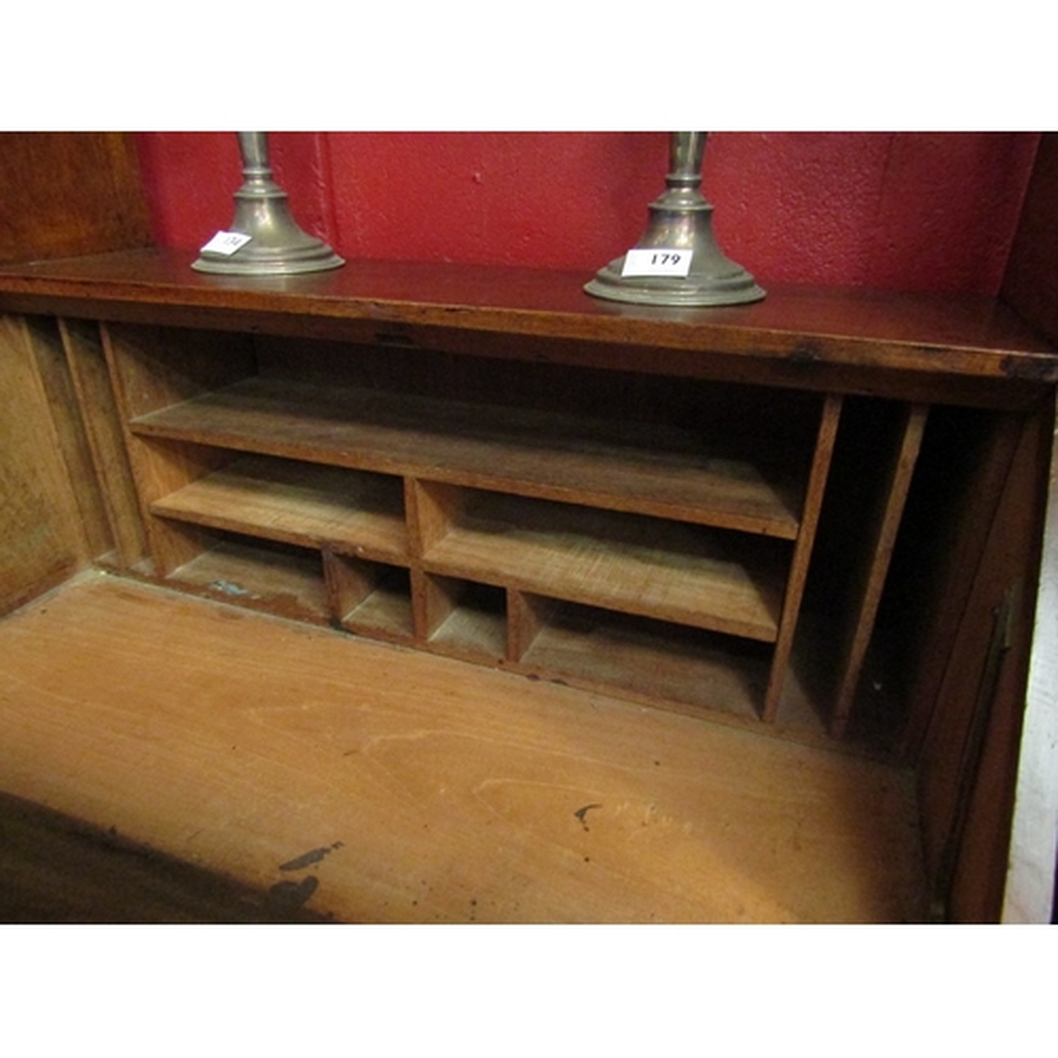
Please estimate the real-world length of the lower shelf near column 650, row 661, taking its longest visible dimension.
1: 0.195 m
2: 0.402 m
1
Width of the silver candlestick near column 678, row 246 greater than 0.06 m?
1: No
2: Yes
2
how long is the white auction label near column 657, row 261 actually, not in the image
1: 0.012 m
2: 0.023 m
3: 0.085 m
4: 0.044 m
4
